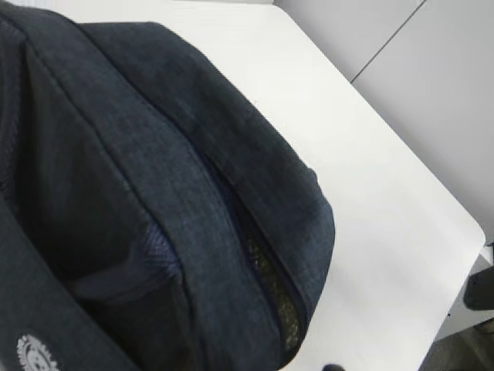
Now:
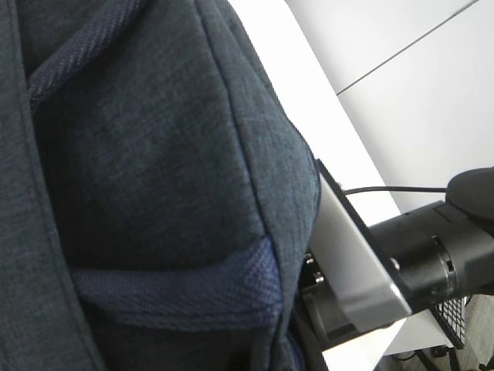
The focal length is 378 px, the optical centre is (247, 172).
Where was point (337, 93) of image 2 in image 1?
[351, 81]
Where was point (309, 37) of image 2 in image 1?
[315, 37]
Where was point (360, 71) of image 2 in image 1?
[371, 56]
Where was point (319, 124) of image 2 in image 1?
[341, 115]
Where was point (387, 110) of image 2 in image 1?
[405, 86]
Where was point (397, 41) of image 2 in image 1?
[399, 19]
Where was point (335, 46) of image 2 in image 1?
[341, 39]
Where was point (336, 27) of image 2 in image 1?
[338, 21]
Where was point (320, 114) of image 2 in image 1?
[340, 105]
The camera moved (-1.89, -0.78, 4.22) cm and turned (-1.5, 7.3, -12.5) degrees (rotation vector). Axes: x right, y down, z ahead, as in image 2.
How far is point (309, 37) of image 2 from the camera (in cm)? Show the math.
Same point in image 1: (315, 37)
Lens distortion: small
With the camera's turn undone = (315, 37) rotated by (1.5, -7.3, 12.5) degrees = (295, 41)
Shift in x = 295 - 309 = -14 px
Pixels from centre = 295 - 247 = 48 px
Depth = (focal length · move right - pixels from centre · move ahead) / shift = (378 · (-1.89) - 48 · 4.22) / (-14) = (-714.42 - 202.56) / (-14) = -916.98 / (-14) = 65.5 cm
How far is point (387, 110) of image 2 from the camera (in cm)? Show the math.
Same point in image 1: (405, 86)
Lens distortion: small
With the camera's turn undone = (405, 86) rotated by (1.5, -7.3, 12.5) degrees = (367, 110)
Shift in x = 367 - 387 = -20 px
Pixels from centre = 367 - 247 = 120 px
Depth = (focal length · move right - pixels from centre · move ahead) / shift = (378 · (-1.89) - 120 · 4.22) / (-20) = (-714.42 - 506.4) / (-20) = -1220.82 / (-20) = 61.0 cm
